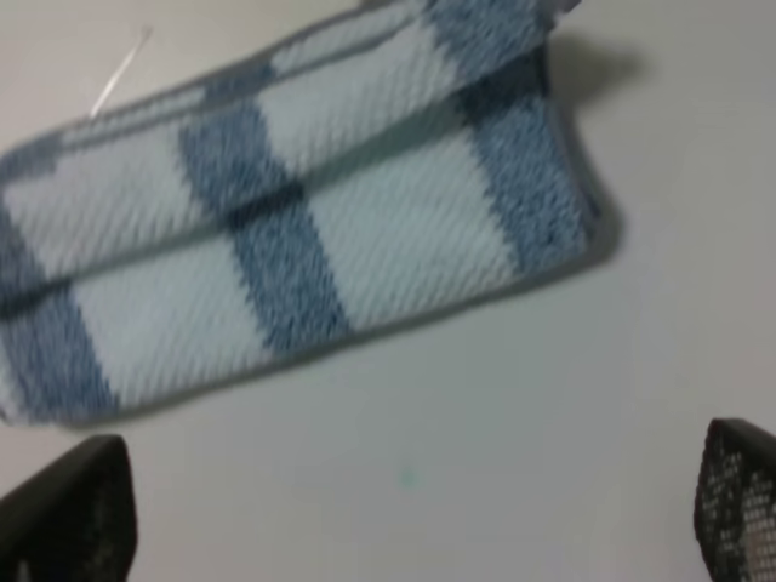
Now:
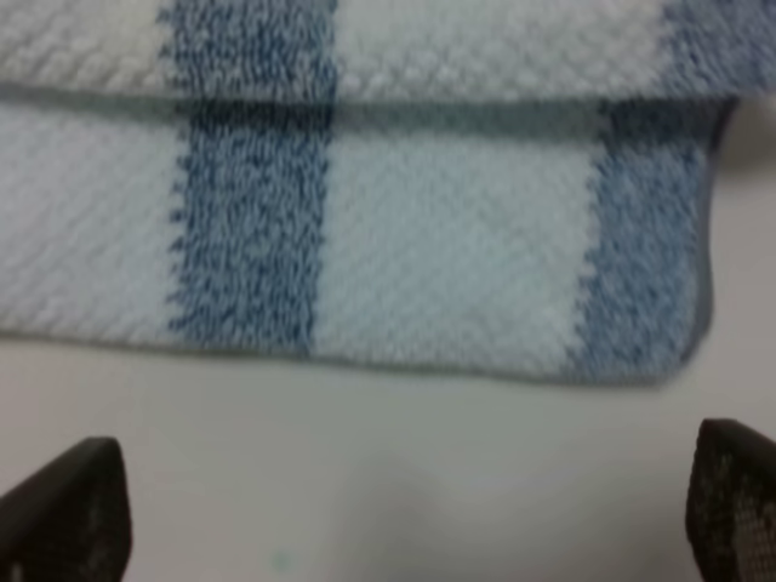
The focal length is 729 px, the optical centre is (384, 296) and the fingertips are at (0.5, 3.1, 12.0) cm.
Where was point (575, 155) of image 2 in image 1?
[454, 141]
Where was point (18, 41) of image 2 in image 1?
[121, 226]
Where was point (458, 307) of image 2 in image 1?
[425, 260]
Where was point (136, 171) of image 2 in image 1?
[212, 269]
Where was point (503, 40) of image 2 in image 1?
[355, 101]
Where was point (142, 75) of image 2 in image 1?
[187, 215]
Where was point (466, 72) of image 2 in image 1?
[345, 128]
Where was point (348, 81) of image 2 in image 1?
[288, 166]
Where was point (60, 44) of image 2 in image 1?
[140, 219]
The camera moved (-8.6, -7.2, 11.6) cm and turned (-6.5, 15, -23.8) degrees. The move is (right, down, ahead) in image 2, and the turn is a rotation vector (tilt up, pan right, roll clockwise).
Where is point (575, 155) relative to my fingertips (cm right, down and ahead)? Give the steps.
In image 1: (454, 141)
Lens distortion: small
Without the rotation = (454, 141) rotated by (6.5, -15, 23.8) degrees = (343, 58)
Shift in x = 343 − 575 = -232 px
Pixels from centre = 343 − 384 = -41 px
Depth = (focal length × move right − pixels from centre × move ahead) ÷ shift = (729 × (-8.6) − (-41) × 11.6) ÷ (-232) = (-6269.4 − (-475.6)) ÷ (-232) = -5793.8 ÷ (-232) = 25.0 cm
Right of the camera = (x − centre x) × depth ÷ focal length = (575 − 384) × 25.0 ÷ 729 = 6.6 cm
Down from the camera = (y − centre y) × depth ÷ focal length = (155 − 296) × 25.0 ÷ 729 = -4.8 cm
From the fingertips = (right, down, depth) − fingertips = (6.6, -4.8, 25.0) − (0.5, 3.1, 12.0) = (6.1, -7.9, 13.0) cm
Between the fingers? no
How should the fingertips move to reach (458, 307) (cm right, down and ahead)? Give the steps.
In image 1: (425, 260)
Lens distortion: small
Without the rotation = (425, 260) rotated by (6.5, -15, 23.8) degrees = (266, 157)
Shift in x = 266 − 458 = -192 px
Pixels from centre = 266 − 384 = -118 px
Depth = (focal length × move right − pixels from centre × move ahead) ÷ shift = (729 × (-8.6) − (-118) × 11.6) ÷ (-192) = (-6269.4 − (-1368.8)) ÷ (-192) = -4900.6 ÷ (-192) = 25.5 cm
Right of the camera = (x − centre x) × depth ÷ focal length = (458 − 384) × 25.5 ÷ 729 = 2.6 cm
Down from the camera = (y − centre y) × depth ÷ focal length = (307 − 296) × 25.5 ÷ 729 = 0.4 cm
From the fingertips = (right, down, depth) − fingertips = (2.6, 0.4, 25.5) − (0.5, 3.1, 12.0) = (2.1, -2.7, 13.5) cm
Between the fingers? no
